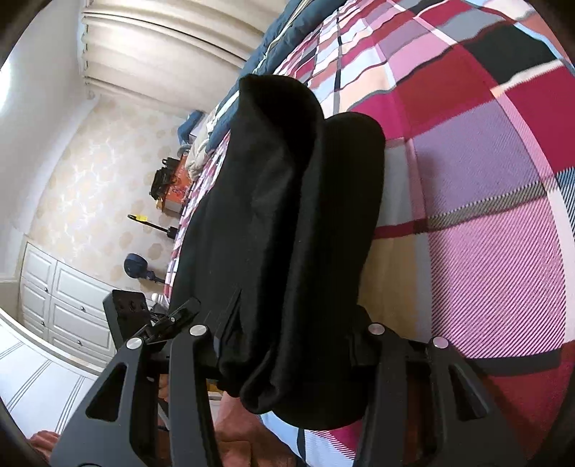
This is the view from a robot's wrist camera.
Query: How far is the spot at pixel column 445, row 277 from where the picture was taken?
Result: 7.3 centimetres.
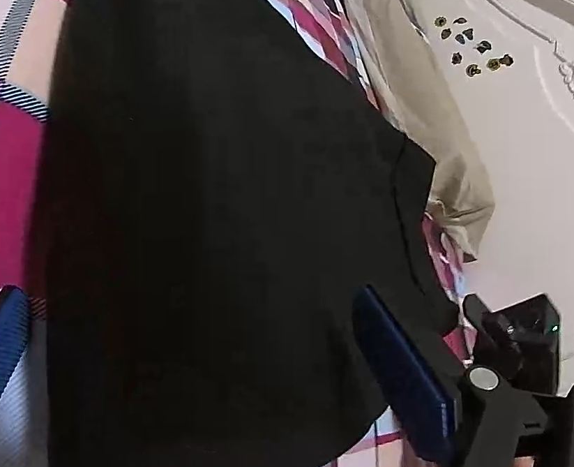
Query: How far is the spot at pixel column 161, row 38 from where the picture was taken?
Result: 12.6 centimetres.
